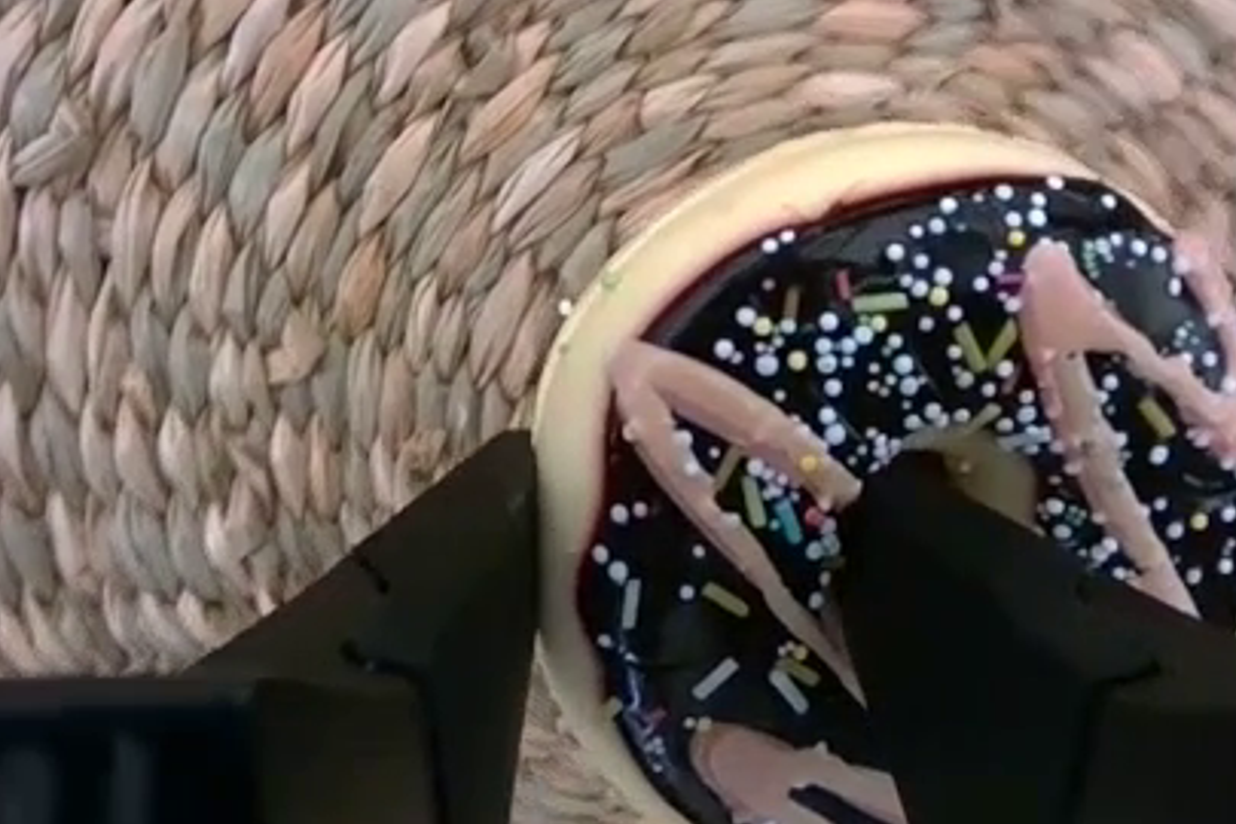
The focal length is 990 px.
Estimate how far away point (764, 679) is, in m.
0.092
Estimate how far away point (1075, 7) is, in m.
0.115
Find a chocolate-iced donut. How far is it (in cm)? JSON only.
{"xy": [907, 288], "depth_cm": 8.6}
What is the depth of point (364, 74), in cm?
10.6
